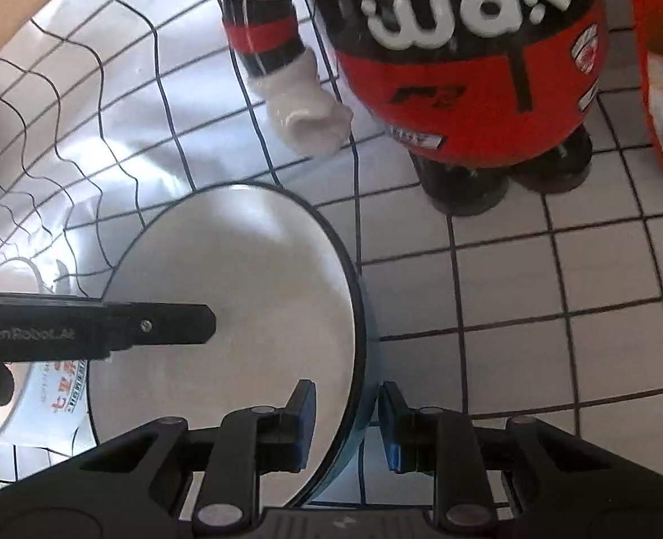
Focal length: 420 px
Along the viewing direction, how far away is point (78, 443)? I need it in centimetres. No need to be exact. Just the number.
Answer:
24
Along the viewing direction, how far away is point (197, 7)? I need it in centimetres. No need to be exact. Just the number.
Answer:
20
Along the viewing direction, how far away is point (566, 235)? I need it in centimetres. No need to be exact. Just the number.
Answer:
17
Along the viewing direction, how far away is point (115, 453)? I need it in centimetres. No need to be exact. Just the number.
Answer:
7
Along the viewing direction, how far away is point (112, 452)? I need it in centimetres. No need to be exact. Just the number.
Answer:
7
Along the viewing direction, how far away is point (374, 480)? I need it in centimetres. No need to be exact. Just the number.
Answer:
16
